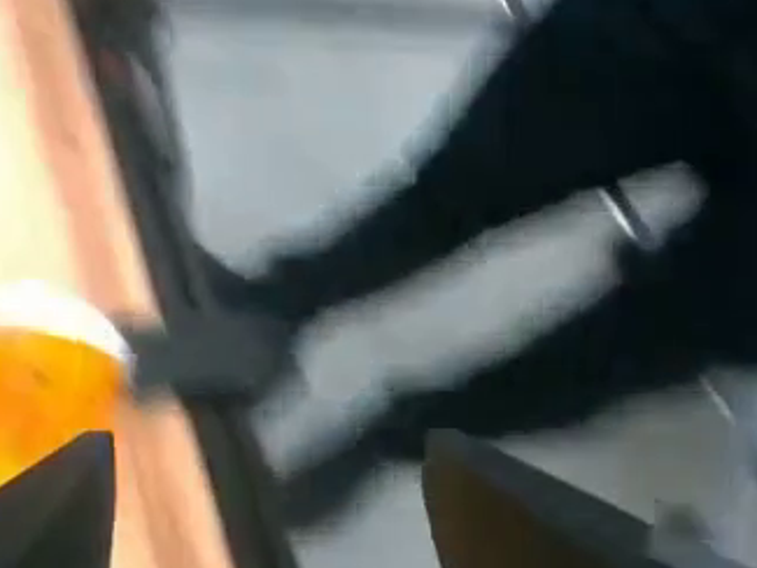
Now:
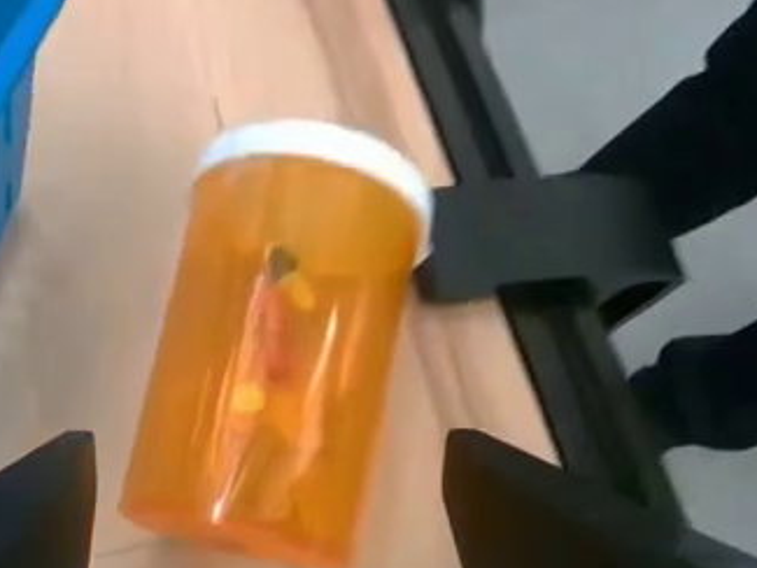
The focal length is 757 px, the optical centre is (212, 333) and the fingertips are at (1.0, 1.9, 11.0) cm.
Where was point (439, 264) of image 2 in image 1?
[143, 377]
